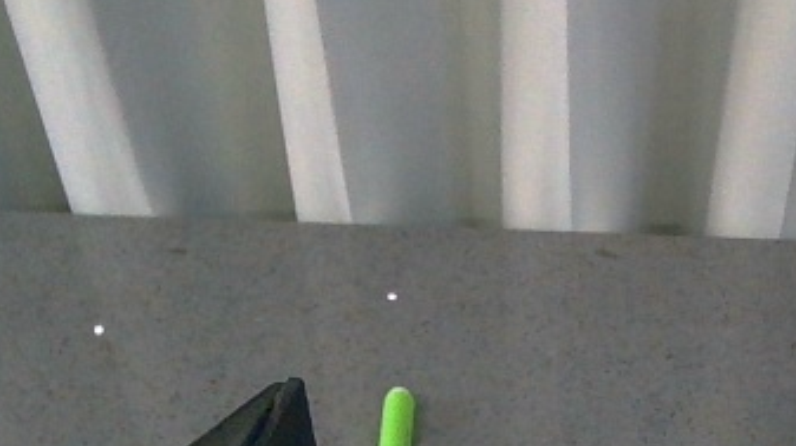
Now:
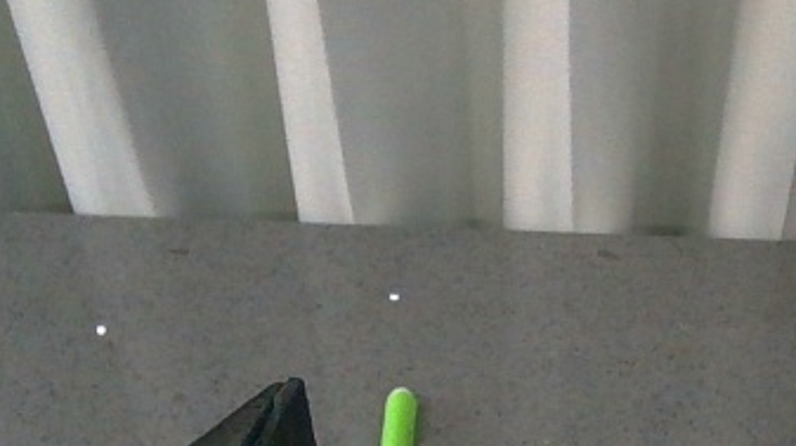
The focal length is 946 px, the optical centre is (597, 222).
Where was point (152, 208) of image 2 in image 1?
[150, 208]
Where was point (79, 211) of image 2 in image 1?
[76, 210]
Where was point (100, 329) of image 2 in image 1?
[97, 328]
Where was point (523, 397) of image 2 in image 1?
[521, 397]
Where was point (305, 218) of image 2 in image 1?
[303, 217]
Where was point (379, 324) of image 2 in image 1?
[376, 323]
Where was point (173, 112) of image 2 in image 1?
[171, 111]
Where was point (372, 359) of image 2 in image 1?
[369, 359]
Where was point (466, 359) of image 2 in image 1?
[464, 359]
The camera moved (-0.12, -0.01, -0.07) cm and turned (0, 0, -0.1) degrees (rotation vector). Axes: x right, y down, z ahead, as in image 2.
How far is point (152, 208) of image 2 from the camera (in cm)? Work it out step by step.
Same point in image 1: (150, 208)
Lens distortion: small
With the camera's turn undone = (150, 208) rotated by (0, 0, 0.1) degrees = (150, 207)
Parallax in x = 150 - 152 = -2 px, too small to triangulate
Depth: about 64.5 cm
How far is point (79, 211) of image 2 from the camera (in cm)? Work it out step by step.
Same point in image 1: (76, 210)
Lens distortion: small
With the camera's turn undone = (76, 210) rotated by (0, 0, 0.1) degrees = (76, 209)
Parallax in x = 76 - 79 = -3 px, too small to triangulate
Depth: about 65.2 cm
